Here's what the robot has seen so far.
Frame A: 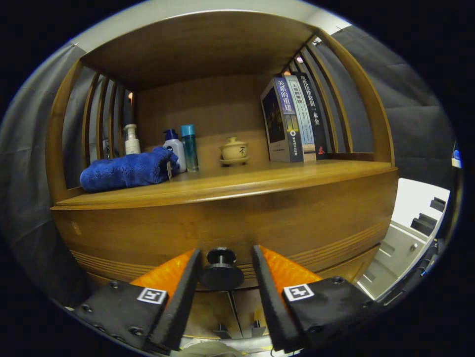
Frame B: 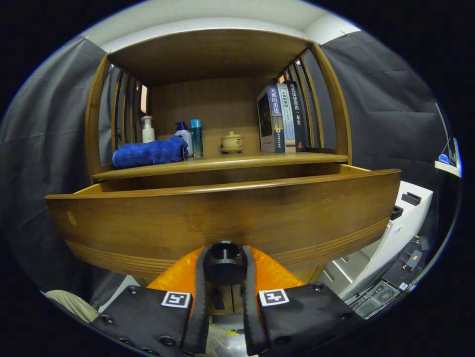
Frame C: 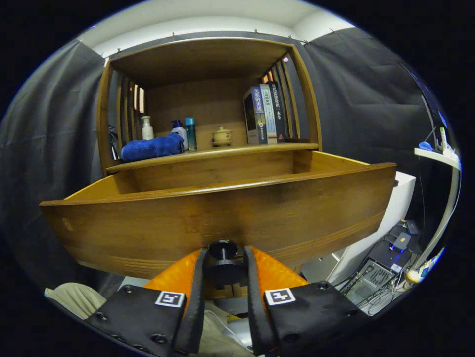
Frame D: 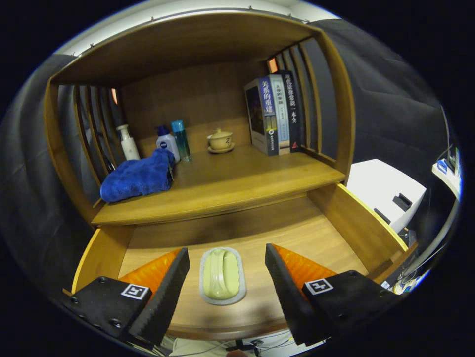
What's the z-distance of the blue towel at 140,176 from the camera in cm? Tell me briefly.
It's about 29 cm away.
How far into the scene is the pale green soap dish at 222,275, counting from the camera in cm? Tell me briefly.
The depth is 22 cm.
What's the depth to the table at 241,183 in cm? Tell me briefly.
The camera is 31 cm from the table at 241,183.
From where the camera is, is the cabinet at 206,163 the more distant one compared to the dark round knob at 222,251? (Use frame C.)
yes
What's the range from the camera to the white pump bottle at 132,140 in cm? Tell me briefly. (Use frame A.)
Approximately 39 cm.
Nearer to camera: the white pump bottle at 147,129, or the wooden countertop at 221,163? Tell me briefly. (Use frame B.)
The wooden countertop is closest.
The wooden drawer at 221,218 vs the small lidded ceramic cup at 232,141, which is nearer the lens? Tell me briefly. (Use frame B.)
I'd say the wooden drawer.
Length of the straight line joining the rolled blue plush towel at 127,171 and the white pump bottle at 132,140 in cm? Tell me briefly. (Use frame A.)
It's about 25 cm.
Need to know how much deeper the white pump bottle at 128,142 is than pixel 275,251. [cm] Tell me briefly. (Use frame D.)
My estimate is 29 cm.
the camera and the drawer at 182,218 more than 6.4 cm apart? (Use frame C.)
yes
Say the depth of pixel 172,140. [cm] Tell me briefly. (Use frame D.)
Its depth is about 46 cm.
